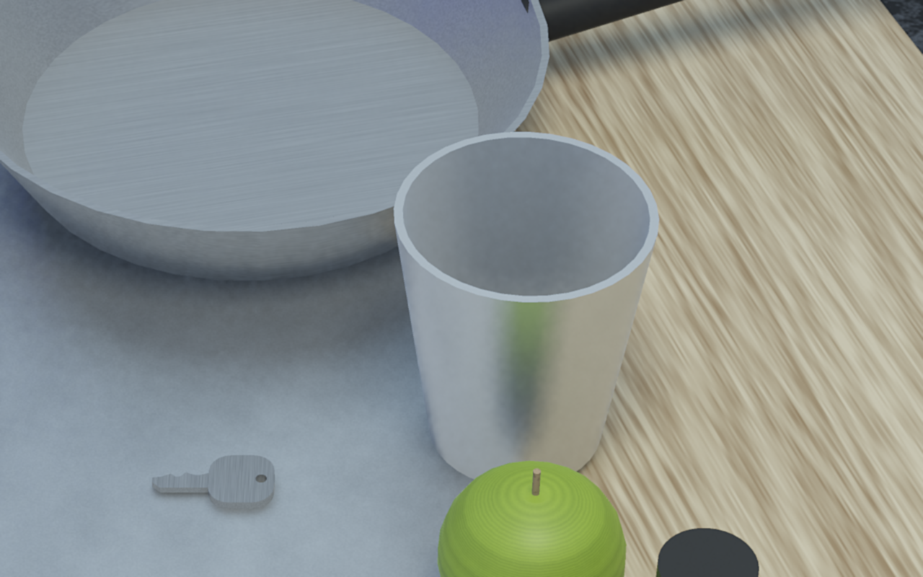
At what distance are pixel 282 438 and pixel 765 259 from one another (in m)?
0.21

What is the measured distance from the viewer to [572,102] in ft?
3.63

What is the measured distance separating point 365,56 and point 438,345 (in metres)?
0.25

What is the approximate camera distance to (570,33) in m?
1.09

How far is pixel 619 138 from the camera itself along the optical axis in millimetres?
1089

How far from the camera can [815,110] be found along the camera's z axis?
1.11 m

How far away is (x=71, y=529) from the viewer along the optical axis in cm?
91.3

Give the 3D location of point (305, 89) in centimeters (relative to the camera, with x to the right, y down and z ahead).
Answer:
(-6.5, -8.3, 109.7)

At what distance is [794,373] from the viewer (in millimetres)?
985

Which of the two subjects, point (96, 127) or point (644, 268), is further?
point (96, 127)

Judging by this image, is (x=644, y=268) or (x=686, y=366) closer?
(x=644, y=268)

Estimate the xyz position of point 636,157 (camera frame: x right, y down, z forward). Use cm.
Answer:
(7.1, -5.3, 107.9)

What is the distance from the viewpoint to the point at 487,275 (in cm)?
95.1

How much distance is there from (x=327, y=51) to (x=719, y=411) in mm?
257

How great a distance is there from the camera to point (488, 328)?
0.87m

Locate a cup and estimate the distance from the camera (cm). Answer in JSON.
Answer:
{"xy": [525, 244], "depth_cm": 94.6}

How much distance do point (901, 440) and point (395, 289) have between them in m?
0.20

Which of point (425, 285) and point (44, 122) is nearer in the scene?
point (425, 285)
